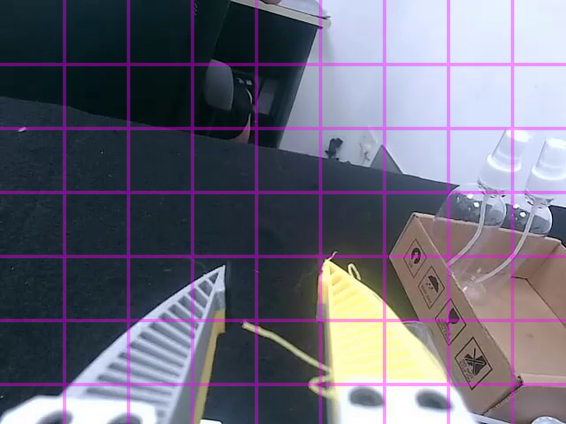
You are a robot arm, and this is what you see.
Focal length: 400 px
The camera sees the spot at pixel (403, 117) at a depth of 4.8 ft.
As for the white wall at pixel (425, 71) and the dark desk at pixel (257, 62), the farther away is the dark desk.
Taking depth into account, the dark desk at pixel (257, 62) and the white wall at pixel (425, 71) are 2.2 ft apart.
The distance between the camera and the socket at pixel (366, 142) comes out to 5.5 ft.
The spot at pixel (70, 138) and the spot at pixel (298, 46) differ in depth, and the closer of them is the spot at pixel (70, 138).
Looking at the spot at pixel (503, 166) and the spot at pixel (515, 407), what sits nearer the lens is the spot at pixel (515, 407).
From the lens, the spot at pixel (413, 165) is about 4.5 ft away.
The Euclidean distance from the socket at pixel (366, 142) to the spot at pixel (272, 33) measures 1.9 ft.
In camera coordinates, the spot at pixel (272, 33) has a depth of 5.2 ft.
